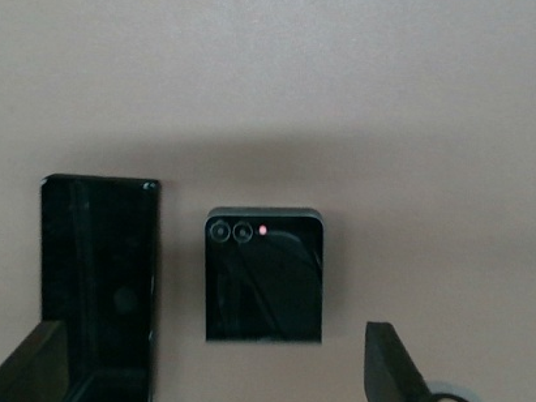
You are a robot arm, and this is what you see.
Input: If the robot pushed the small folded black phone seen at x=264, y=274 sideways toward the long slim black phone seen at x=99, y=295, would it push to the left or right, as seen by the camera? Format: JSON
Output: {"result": "left"}
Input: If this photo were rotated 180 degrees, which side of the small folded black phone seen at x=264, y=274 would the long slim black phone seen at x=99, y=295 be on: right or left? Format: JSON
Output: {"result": "right"}
